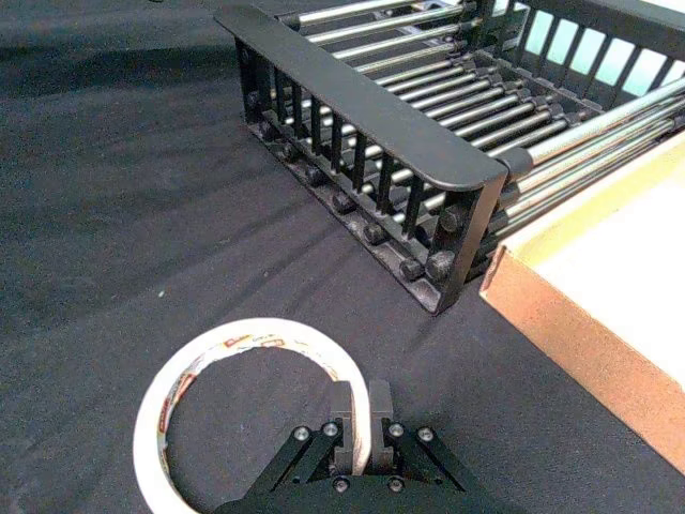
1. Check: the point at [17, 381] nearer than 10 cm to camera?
No
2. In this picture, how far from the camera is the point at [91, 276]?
22.7 cm
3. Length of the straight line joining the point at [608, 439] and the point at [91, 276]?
26.3 cm
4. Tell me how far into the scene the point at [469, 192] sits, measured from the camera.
16.4 cm
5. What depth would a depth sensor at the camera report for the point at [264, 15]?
26.1 cm
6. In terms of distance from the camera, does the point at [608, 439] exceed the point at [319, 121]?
No
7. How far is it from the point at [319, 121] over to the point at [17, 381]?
20.5 cm
